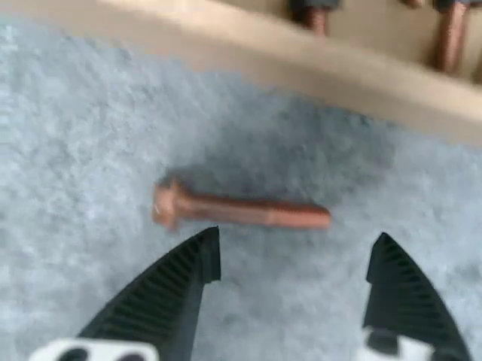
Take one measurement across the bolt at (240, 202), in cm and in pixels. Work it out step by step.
Physical span ~ 6.1 cm
Edge pixels: (153, 204), (297, 202)
Span in pixels = sqrt((297 - 153)**2 + (204 - 202)**2) = 144 px
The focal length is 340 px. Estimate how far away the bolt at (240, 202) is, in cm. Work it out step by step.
Depth = focal length * physical span / span in pixels = 340 * 6.1 / 144 = 14.4 cm
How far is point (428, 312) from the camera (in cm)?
8.5
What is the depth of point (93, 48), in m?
0.122
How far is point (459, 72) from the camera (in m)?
0.148
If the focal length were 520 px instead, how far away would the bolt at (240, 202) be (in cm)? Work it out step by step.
Depth = focal length * physical span / span in pixels = 520 * 6.1 / 144 = 22.0 cm
